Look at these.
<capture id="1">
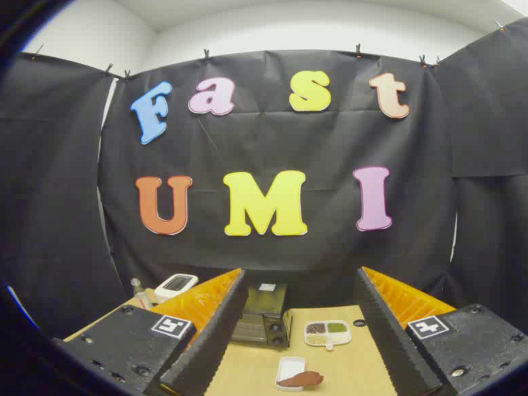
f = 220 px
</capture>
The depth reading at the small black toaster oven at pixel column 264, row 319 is 52 cm.
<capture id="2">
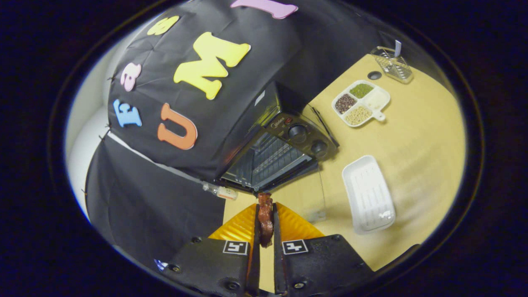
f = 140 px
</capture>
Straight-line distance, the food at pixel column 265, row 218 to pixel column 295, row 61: 62 cm.
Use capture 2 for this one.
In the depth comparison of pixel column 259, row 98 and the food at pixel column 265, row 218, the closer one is the food at pixel column 265, row 218.
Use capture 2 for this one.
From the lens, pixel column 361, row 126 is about 27 cm away.
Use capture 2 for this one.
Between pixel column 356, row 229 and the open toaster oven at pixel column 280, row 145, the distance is 37 cm.
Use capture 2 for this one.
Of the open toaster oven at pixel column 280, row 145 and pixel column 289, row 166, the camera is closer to pixel column 289, row 166.
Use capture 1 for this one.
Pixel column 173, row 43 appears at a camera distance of 98 cm.
